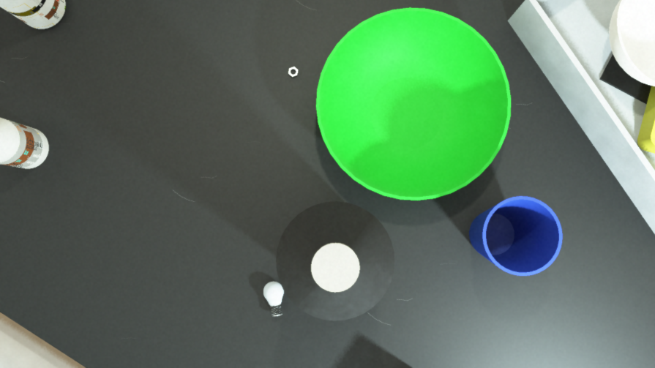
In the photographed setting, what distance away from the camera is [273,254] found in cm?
71.0

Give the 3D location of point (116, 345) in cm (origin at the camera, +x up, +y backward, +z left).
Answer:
(-17.7, -70.6, 23.0)

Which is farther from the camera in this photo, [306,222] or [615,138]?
[615,138]

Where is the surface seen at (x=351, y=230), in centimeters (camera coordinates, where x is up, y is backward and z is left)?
(-3.2, -44.5, -1.7)

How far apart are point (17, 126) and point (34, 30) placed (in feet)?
0.44

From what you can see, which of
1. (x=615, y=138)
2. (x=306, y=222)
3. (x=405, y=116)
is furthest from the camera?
(x=405, y=116)

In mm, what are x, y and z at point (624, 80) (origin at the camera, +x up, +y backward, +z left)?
(114, -711, -327)

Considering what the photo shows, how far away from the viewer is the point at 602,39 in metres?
0.72

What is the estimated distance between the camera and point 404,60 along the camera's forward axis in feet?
2.34

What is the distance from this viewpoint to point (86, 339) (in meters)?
0.71

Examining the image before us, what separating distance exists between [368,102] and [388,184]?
0.326 ft

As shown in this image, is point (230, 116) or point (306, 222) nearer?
point (306, 222)

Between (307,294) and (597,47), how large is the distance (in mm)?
473

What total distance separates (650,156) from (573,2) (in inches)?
7.49

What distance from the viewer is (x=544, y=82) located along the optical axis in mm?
719

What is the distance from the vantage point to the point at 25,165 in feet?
2.29

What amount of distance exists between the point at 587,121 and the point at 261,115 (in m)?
0.35

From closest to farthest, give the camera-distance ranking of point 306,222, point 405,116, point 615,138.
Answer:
point 306,222 → point 615,138 → point 405,116

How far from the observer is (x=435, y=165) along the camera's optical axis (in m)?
0.70

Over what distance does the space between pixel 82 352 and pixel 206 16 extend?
0.40 m

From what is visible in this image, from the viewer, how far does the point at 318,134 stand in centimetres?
71.8

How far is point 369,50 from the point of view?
69.7 cm
